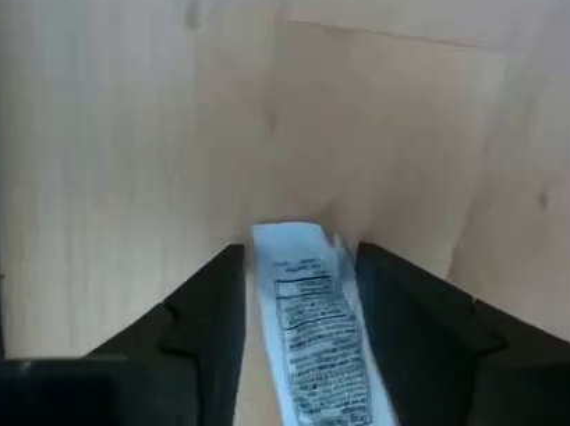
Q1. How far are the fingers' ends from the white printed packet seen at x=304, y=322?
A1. 1.6 cm

